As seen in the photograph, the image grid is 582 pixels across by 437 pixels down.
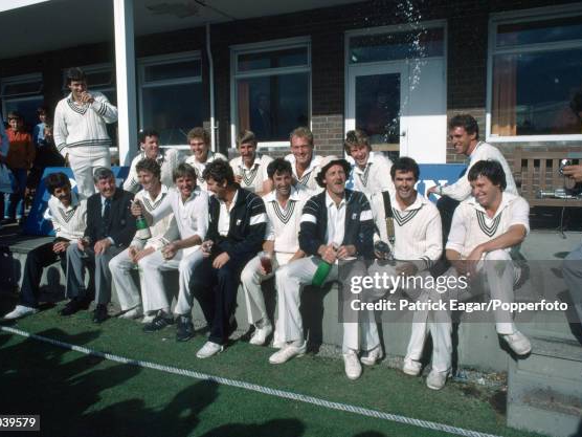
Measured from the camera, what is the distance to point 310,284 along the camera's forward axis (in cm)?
385

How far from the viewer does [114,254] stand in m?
4.83

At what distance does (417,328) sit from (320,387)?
0.74 metres

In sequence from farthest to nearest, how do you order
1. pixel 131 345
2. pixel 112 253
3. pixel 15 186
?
1. pixel 15 186
2. pixel 112 253
3. pixel 131 345

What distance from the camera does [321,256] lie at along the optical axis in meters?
3.69

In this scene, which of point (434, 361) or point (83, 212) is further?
point (83, 212)

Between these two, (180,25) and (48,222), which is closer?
(48,222)

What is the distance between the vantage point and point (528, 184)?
6.19 meters

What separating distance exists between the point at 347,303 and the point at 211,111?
5953mm

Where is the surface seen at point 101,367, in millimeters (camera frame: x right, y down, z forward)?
(-1356, 1061, 3643)

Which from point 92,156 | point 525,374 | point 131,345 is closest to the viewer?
point 525,374

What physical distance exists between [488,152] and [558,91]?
361cm

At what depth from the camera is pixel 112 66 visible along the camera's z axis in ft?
32.5

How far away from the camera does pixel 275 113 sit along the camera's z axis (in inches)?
335

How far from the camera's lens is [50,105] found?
1062 cm

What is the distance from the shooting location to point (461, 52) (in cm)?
688

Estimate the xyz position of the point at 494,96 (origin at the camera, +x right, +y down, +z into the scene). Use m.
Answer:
(2.73, -1.63, 6.96)

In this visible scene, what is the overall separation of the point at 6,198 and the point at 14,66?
4691 mm

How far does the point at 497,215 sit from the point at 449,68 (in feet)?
13.7

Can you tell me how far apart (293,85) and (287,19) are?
1.00m

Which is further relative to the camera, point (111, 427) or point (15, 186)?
point (15, 186)

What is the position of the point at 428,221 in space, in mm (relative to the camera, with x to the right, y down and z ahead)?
(959, 22, 3602)

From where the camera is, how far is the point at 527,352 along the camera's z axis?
295 cm
